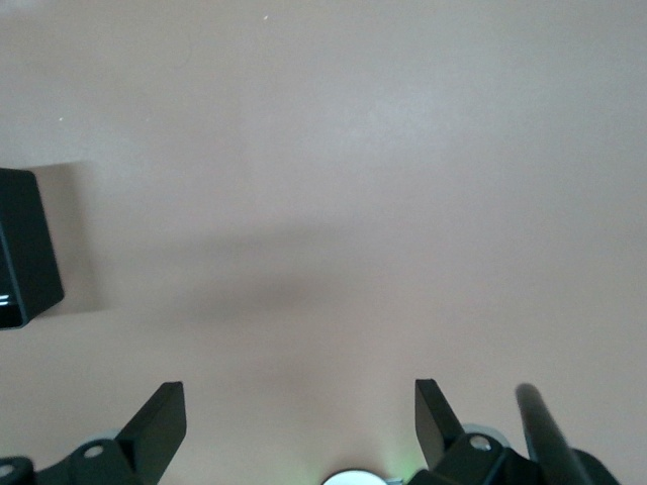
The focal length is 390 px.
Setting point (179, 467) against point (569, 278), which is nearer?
point (569, 278)

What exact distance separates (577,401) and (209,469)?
0.69 m

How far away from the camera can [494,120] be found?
0.60m

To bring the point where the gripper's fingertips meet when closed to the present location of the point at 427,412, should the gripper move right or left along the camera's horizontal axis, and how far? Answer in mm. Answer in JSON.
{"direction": "right", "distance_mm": 45}

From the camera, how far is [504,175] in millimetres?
621

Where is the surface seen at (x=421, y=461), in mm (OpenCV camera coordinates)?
(177, 406, 725)

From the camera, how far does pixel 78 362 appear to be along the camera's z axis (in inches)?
27.65

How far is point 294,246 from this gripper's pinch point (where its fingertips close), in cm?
49.3

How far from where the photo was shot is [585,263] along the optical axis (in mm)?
644

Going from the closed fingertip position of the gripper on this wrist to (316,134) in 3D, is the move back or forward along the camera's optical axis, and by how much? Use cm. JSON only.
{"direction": "forward", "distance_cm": 45.2}

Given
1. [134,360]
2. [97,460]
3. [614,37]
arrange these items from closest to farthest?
[97,460] < [614,37] < [134,360]

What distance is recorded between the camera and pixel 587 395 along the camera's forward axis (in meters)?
0.69

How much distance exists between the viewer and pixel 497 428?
2.319ft

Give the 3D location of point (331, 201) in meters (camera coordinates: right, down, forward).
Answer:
(0.008, -0.069, 0.636)

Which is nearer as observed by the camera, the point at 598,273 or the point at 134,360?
the point at 598,273

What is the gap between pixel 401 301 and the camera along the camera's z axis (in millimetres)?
665

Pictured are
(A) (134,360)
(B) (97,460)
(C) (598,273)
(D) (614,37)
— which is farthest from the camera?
(A) (134,360)

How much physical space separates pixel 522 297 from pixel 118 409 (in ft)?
2.46

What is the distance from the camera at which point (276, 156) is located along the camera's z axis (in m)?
0.62

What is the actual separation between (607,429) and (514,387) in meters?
0.19

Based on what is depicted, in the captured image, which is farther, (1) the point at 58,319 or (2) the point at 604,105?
(1) the point at 58,319

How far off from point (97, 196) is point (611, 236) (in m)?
0.85

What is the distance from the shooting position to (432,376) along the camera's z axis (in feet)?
2.27

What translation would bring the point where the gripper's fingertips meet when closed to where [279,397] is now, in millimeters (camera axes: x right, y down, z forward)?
(-73, 219, 543)

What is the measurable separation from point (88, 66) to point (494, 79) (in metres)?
0.63

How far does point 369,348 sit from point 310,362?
0.11 m

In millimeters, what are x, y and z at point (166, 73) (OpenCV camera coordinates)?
(-248, -266, 603)
